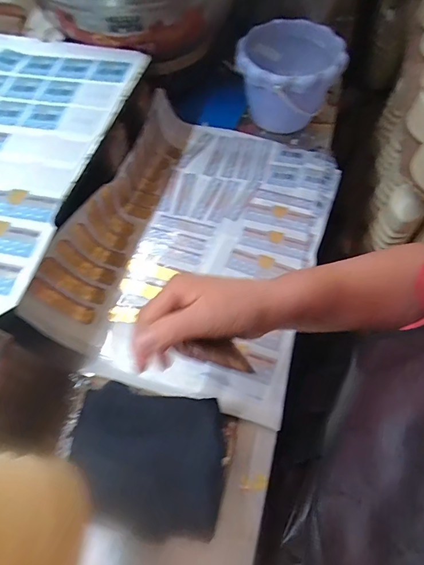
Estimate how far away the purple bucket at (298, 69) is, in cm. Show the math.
Edge pixels: (291, 19), (291, 134)
Physical span ≈ 18.5 cm
Apparent span = 134 - 19 = 115 px
Focal length ≈ 370 px
Depth = focal length · physical span / apparent span = 370 · 18.5 / 115 = 59.5 cm
